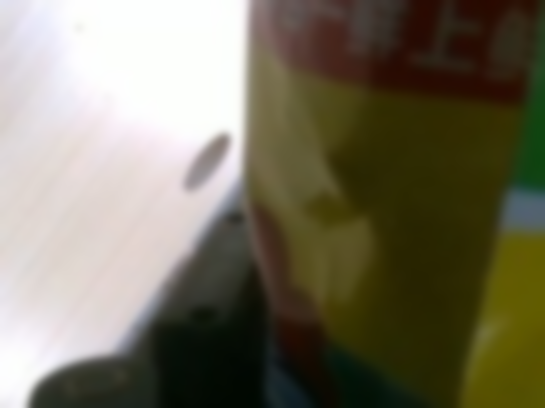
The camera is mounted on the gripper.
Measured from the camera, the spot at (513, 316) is 6 cm away.
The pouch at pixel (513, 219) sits 6 cm from the camera.
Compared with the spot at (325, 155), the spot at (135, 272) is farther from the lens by 50 cm.
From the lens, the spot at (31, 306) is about 45 cm away.
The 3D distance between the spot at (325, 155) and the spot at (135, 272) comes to 51 cm.
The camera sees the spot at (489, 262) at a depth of 6 cm.
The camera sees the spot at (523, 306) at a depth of 6 cm.
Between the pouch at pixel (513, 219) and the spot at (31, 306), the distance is 43 cm.
